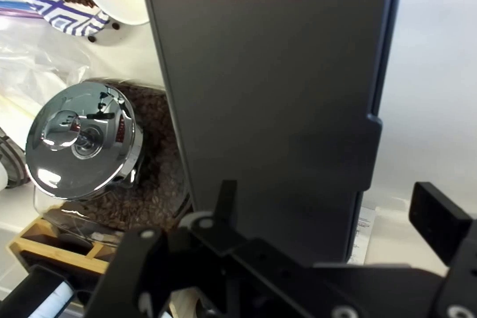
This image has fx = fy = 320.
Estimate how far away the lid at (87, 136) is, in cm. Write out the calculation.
Physical size ≈ 12.4 cm
Opposite edges: (27, 169), (133, 112)
Size in pixels = √((133 − 27)² + (169 − 112)²) = 120 px
Depth = focal length × physical size ÷ size in pixels = 320 × 12.4 ÷ 120 = 33.1 cm
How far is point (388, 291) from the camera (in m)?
0.087
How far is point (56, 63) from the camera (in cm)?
45.7
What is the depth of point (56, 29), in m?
0.426
